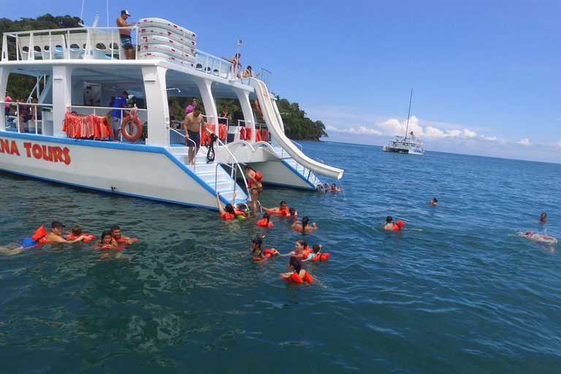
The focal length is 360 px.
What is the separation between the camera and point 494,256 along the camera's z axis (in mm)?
10586

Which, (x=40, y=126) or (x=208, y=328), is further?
(x=40, y=126)

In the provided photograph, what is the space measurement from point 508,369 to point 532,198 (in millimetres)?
28996

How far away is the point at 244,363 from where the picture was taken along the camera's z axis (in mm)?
4852

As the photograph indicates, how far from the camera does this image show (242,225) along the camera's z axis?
436 inches

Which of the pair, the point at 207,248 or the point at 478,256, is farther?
the point at 478,256

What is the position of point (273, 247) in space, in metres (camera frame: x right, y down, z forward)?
(-0.18, 1.60, 9.52)

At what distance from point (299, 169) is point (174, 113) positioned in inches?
267

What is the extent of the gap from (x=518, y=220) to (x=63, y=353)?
19.2 meters

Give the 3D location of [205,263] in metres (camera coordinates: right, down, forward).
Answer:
(-1.66, 1.69, 7.95)

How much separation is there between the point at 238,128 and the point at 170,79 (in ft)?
11.9

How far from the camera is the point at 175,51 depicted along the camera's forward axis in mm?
13070

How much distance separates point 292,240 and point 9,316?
6516 millimetres

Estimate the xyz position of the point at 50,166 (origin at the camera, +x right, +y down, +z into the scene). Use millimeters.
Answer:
(-8985, -783, 13977)

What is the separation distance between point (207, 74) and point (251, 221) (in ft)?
21.0

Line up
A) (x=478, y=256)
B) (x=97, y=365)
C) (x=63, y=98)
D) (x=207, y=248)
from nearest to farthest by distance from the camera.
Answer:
1. (x=97, y=365)
2. (x=207, y=248)
3. (x=478, y=256)
4. (x=63, y=98)

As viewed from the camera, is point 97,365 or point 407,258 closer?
point 97,365

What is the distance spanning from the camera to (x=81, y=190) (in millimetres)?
13609

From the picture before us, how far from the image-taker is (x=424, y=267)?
9062 millimetres

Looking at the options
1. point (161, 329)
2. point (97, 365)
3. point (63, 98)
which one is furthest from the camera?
point (63, 98)

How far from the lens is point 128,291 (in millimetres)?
6477

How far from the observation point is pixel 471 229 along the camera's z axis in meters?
13.8

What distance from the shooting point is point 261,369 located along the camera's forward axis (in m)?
4.75
